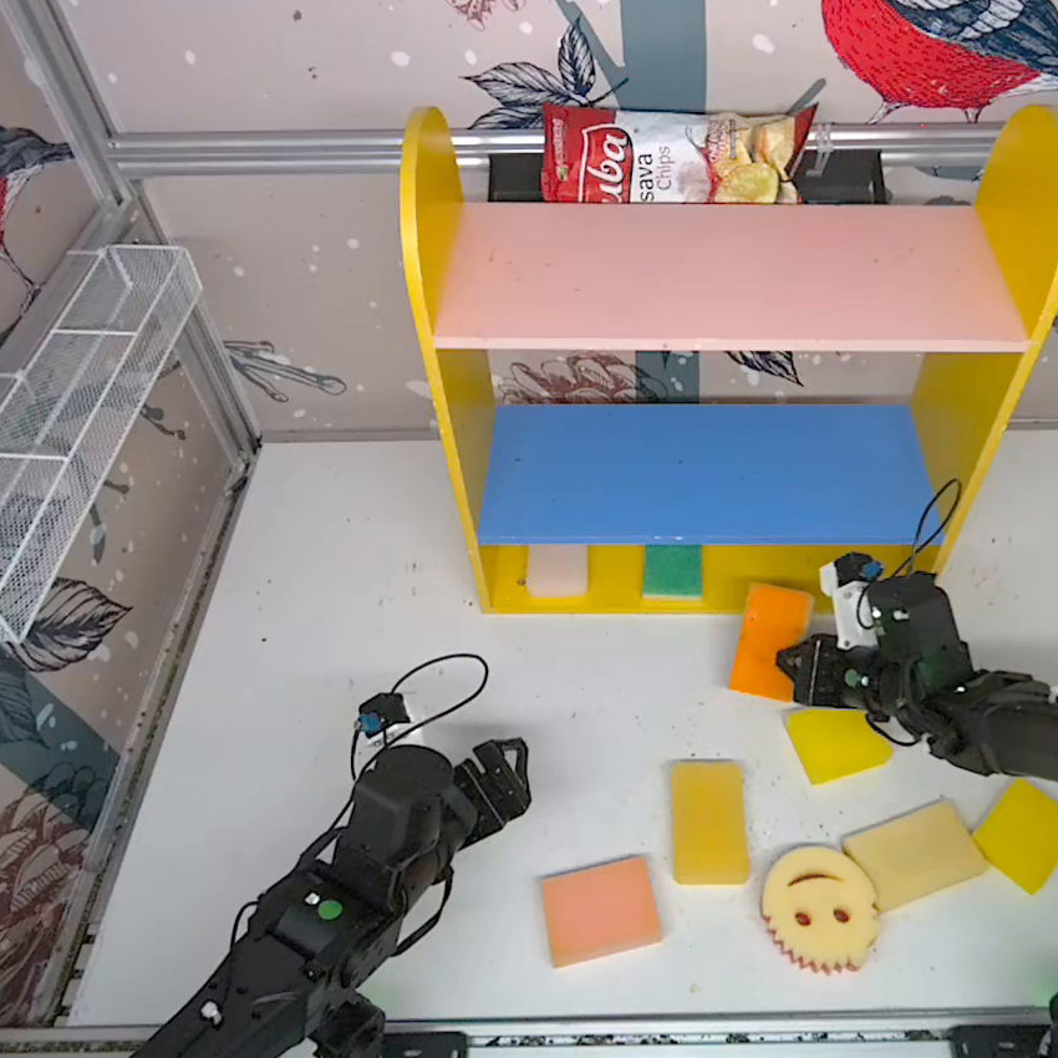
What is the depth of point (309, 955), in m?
0.577
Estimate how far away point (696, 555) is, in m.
1.060
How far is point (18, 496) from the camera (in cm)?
75.6
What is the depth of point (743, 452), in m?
1.026
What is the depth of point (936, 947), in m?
0.823
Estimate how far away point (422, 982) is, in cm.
80.7
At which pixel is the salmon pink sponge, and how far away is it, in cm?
(605, 905), 83.5 cm
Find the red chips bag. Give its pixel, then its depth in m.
(589, 151), 0.878 m
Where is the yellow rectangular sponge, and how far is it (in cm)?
(710, 800), 90.5 cm
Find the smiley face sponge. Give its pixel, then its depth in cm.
(819, 906), 81.4 cm
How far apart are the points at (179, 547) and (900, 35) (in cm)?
101.9
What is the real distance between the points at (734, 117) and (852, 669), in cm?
53.2
